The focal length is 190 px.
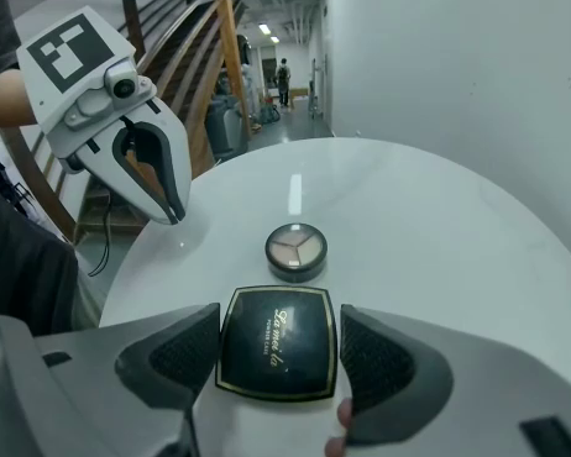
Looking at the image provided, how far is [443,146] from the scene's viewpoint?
0.430 meters

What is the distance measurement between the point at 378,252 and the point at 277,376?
126 mm

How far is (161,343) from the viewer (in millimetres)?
48

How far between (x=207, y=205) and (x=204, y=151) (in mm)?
1734

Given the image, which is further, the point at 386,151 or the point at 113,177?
the point at 386,151

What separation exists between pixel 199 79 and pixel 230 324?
82.55 inches

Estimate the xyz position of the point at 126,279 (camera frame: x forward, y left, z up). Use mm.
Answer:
(155, 161, -55)

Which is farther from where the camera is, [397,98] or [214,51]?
[214,51]

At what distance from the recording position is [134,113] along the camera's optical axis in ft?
0.390

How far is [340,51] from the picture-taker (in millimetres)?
1366

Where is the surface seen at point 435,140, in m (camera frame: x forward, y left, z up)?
(0.461, -0.475, 0.268)

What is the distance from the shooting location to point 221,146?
184.1 cm

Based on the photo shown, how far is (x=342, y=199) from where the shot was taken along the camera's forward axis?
21.4cm

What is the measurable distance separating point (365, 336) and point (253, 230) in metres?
0.146

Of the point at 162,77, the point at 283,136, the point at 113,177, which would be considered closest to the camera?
the point at 113,177

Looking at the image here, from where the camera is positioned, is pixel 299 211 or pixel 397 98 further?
pixel 397 98

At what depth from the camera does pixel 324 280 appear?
5.70 inches

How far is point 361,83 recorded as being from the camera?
1030 mm

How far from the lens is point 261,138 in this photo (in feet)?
8.336

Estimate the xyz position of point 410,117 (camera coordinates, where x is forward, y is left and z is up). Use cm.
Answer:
(57.6, -48.9, 41.8)

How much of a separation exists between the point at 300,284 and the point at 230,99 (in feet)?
7.263

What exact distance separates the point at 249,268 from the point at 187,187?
0.298 ft

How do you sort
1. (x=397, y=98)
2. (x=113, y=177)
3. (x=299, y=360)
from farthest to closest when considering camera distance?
(x=397, y=98)
(x=113, y=177)
(x=299, y=360)
